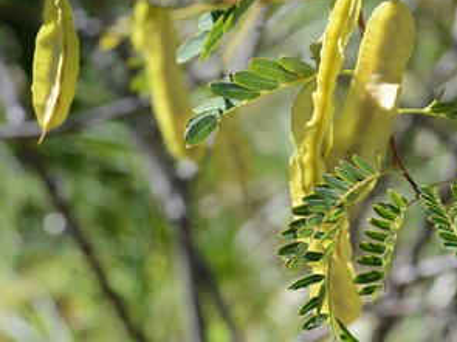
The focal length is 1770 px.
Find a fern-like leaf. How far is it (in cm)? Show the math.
Location: (324, 235)
Edge pixels: (304, 328), (344, 161)
Size in pixels = √((344 - 304)² + (328 - 161)²) = 172 px
Actual size ≈ 5.3 cm
Distance from the camera = focal length · actual size / size in pixels = 1770 · 5.3 / 172 = 54.5 cm
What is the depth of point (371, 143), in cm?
55.2
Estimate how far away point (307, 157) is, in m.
0.547
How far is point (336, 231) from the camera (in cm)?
55.2
